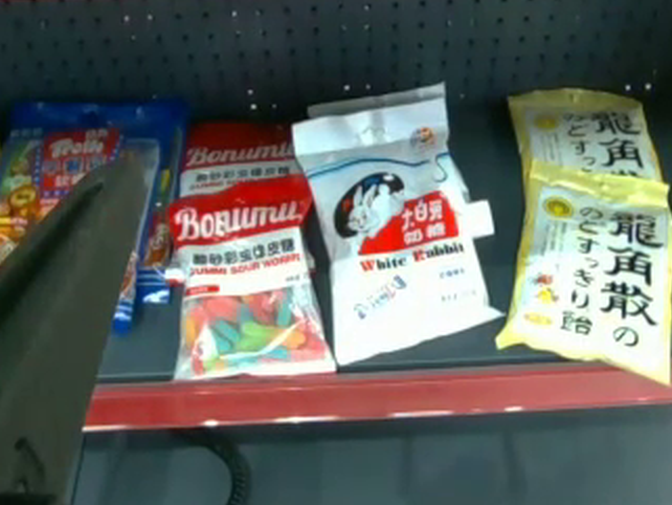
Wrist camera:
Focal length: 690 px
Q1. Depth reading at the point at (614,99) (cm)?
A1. around 66.8 cm

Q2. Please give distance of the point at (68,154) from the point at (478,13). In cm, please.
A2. around 39.4 cm

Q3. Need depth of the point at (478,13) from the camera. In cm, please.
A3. around 60.5 cm

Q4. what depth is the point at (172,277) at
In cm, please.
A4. around 58.9 cm

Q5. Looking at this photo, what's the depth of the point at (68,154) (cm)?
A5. around 63.3 cm

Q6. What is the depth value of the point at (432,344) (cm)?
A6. around 55.0 cm

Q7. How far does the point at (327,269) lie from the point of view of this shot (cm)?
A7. around 57.8 cm

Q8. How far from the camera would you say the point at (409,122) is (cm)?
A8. around 60.8 cm

